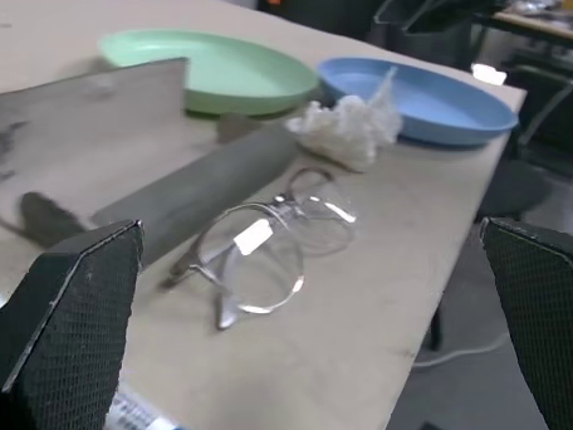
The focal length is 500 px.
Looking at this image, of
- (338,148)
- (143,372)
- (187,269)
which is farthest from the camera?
(338,148)

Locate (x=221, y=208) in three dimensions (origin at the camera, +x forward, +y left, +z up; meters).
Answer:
(0.243, 0.032, 0.003)

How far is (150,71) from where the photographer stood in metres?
0.28

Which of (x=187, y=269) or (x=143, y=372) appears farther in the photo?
(x=187, y=269)

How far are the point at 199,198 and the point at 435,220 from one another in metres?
0.15

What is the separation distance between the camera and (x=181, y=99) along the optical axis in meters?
0.32

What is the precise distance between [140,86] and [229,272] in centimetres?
13.2

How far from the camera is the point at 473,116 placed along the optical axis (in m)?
0.47

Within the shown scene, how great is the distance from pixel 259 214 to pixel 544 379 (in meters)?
0.19

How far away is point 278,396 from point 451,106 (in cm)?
40.1

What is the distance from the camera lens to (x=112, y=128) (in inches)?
10.60

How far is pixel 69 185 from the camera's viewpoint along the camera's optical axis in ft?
0.80

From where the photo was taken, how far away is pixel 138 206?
0.20 m

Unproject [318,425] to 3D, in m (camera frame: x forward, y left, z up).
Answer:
(0.160, -0.010, -0.067)

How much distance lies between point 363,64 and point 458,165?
7.22 inches

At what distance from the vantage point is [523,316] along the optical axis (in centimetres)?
8.7

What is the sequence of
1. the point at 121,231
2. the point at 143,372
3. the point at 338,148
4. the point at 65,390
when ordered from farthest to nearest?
the point at 338,148 → the point at 143,372 → the point at 121,231 → the point at 65,390

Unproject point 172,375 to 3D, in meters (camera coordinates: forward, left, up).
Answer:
(0.165, 0.038, -0.053)

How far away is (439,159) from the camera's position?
380 millimetres

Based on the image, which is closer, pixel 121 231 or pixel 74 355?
pixel 74 355

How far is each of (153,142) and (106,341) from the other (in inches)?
9.24

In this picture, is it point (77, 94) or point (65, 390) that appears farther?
point (77, 94)

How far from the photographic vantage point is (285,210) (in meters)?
0.26
